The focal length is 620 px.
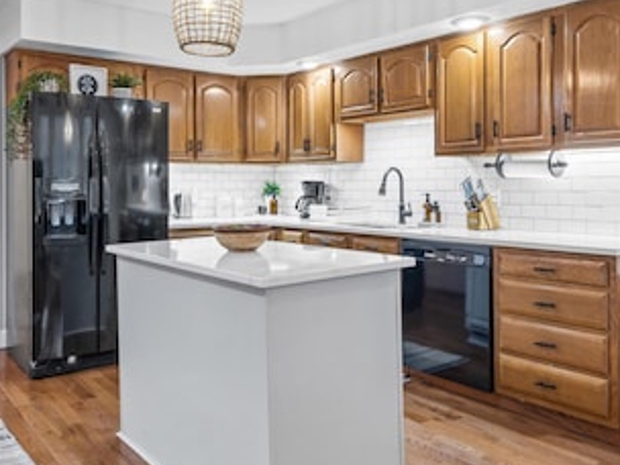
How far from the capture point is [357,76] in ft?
15.5

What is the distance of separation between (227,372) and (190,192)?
3434 mm

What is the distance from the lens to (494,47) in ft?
12.5

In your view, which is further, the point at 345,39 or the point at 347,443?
the point at 345,39

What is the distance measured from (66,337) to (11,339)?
0.76 m

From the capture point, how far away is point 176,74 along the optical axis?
5.00 metres

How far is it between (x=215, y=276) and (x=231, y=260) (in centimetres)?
25

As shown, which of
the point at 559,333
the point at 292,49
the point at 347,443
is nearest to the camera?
the point at 347,443

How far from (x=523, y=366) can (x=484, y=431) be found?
44 centimetres

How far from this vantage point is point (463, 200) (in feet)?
14.4

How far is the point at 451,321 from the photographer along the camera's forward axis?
3784 millimetres

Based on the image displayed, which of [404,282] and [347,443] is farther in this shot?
[404,282]

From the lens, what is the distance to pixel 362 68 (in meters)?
4.67

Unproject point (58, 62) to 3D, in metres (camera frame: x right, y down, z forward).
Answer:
(-1.85, -1.25, 4.37)

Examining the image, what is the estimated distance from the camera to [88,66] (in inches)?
175

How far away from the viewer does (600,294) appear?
10.3ft

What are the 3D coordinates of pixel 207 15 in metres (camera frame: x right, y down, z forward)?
(-0.44, -0.93, 2.59)

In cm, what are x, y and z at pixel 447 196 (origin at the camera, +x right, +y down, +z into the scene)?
(96, -26, 451)

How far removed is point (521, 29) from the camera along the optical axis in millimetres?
3662

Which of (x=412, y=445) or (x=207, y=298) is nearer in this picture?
(x=207, y=298)

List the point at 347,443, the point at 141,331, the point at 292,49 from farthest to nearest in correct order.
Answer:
the point at 292,49
the point at 141,331
the point at 347,443

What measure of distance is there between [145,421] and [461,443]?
4.86 feet

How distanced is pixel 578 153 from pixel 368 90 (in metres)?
1.54
